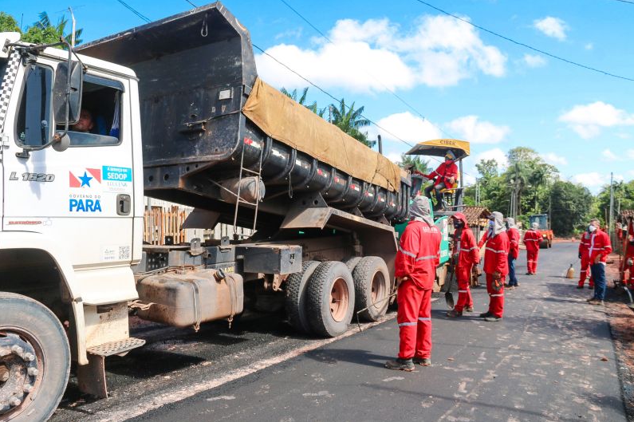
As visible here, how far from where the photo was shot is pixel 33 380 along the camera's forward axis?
325 cm

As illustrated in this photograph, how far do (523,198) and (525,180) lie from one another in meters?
2.61

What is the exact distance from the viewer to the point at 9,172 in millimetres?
3287

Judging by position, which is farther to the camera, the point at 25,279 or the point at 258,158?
the point at 258,158

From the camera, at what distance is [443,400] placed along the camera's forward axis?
13.9 ft

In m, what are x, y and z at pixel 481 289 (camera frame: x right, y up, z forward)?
(3.90, -1.87, 11.89)

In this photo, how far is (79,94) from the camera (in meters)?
3.31

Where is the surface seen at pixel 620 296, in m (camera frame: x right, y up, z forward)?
(6.74, -1.90, 11.15)

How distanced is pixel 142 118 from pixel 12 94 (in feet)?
7.03

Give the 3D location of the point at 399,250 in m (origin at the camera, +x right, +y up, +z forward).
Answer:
(0.87, -0.42, 5.29)

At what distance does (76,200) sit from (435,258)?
357 centimetres

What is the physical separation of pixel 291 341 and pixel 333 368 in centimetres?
123

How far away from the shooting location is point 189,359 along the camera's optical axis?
535 centimetres

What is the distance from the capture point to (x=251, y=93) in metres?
5.09

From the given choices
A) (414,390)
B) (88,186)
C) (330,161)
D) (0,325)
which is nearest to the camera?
(0,325)

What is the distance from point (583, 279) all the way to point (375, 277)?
7166mm

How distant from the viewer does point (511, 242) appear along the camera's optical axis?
42.3 ft

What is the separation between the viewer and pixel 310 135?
6223 mm

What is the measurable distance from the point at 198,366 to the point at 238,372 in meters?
0.49

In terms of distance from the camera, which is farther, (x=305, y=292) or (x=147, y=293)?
(x=305, y=292)

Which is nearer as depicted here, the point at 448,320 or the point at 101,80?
the point at 101,80

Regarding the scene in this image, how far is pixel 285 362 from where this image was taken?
5.21 meters

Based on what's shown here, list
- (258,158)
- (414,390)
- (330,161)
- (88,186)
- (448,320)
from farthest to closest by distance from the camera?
1. (448,320)
2. (330,161)
3. (258,158)
4. (414,390)
5. (88,186)
